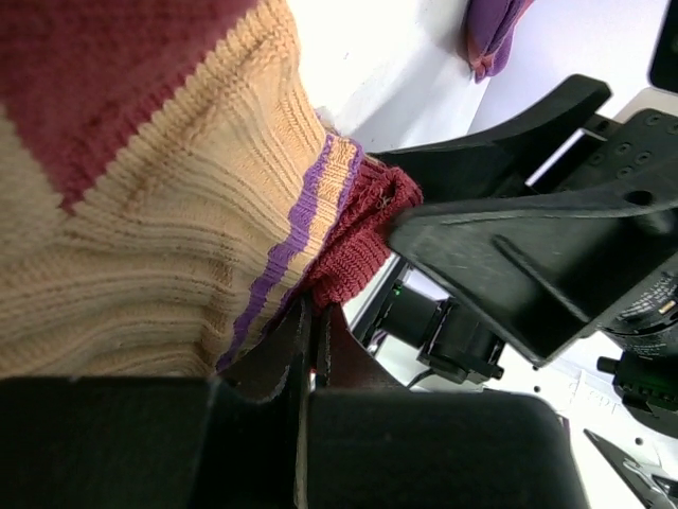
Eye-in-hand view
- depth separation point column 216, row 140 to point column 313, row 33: 3.4 centimeters
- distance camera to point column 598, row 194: 13.2 centimeters
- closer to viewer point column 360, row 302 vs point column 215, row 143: Point column 215, row 143
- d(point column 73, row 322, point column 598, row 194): 14.5 centimeters
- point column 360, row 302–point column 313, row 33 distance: 31.1 centimeters
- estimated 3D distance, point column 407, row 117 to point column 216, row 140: 17.9 centimeters
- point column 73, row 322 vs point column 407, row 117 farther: Point column 407, row 117
